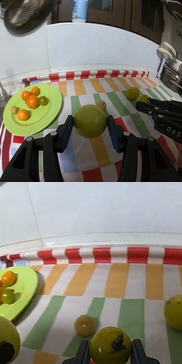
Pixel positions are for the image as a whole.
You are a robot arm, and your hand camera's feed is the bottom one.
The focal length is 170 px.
Can I get the width of the small brownish fruit at column 84, row 325? I need it in centimeters. Use a full sentence.
The estimated width of the small brownish fruit at column 84, row 325 is 2.6 centimeters.

Which one is less deep in the scene, the dark stem at column 119, row 341 or the small brownish fruit at column 84, row 325? Use a full sentence.
Between the dark stem at column 119, row 341 and the small brownish fruit at column 84, row 325, the one closer to the camera is the dark stem.

How far from the camera would you say the yellow-green fruit at column 181, row 311 is? I need it in centimeters. Use a full sentence.
The depth of the yellow-green fruit at column 181, row 311 is 19.7 centimeters.

